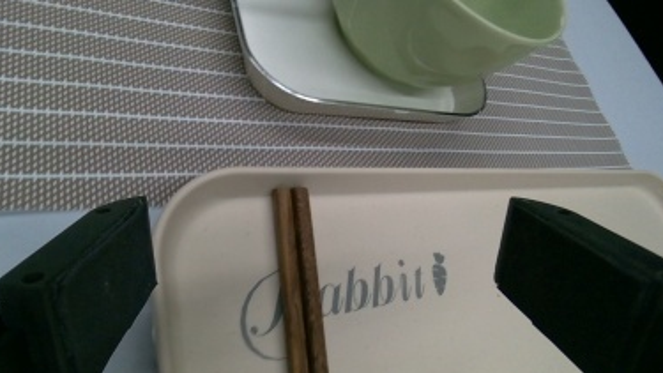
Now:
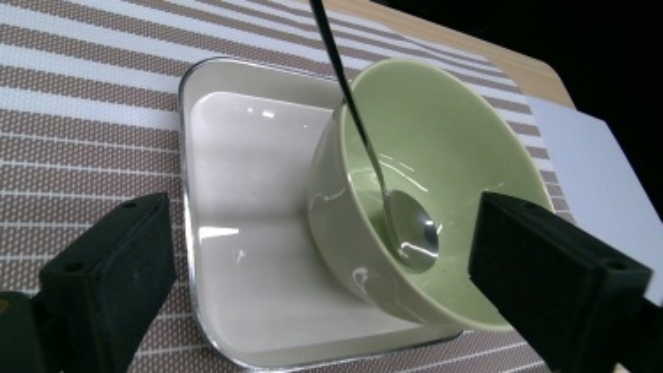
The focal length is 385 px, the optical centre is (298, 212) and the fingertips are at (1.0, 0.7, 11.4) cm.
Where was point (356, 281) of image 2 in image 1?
[392, 49]
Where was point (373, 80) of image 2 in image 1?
out of view
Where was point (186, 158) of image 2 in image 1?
out of view
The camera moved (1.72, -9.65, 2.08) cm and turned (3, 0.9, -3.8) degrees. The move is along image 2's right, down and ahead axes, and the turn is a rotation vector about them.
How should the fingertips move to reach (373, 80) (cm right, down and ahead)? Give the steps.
In image 1: out of view, so can't triangulate
Depth by eye: about 16.6 cm
Right of the camera = (x - centre x) * depth / focal length = (373 - 298) * 16.6 / 385 = 3.2 cm
Down from the camera = (y - centre y) * depth / focal length = (80 - 212) * 16.6 / 385 = -5.7 cm
From the fingertips = (right, down, depth) - fingertips = (3.2, -5.7, 16.6) - (1.0, 0.7, 11.4) = (2.2, -6.4, 5.2) cm
Would closing now pinch that exact spot? no
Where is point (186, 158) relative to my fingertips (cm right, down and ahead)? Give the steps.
In image 1: out of view, so can't triangulate
Depth by eye: about 16.6 cm
Right of the camera = (x - centre x) * depth / focal length = (186 - 298) * 16.6 / 385 = -4.8 cm
Down from the camera = (y - centre y) * depth / focal length = (158 - 212) * 16.6 / 385 = -2.3 cm
From the fingertips = (right, down, depth) - fingertips = (-4.8, -2.3, 16.6) - (1.0, 0.7, 11.4) = (-5.8, -3.0, 5.2) cm
Would closing now pinch that exact spot? no
